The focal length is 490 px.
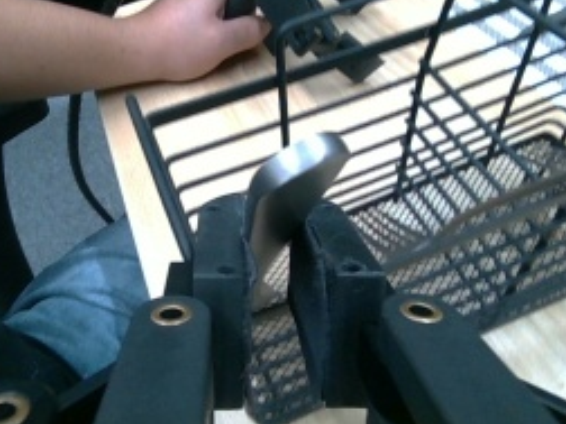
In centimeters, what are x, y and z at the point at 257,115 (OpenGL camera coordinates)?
(-1.9, 6.9, -34.5)

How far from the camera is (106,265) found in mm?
352

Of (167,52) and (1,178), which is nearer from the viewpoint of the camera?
(167,52)

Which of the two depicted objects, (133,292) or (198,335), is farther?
(133,292)

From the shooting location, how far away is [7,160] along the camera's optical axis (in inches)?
50.07

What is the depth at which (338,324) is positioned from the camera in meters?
0.078

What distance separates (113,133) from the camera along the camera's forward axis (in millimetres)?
347

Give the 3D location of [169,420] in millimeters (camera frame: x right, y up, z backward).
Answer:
(-12, -22, -50)

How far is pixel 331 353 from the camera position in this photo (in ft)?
0.261

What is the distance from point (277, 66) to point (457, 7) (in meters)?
0.305

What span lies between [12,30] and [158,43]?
9.9cm

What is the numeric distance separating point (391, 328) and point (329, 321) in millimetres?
12

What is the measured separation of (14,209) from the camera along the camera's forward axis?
1.162 meters

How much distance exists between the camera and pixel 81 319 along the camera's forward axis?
322mm

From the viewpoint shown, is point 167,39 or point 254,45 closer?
point 167,39

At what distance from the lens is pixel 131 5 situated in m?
0.465

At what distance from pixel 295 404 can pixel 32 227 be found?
3.637 ft
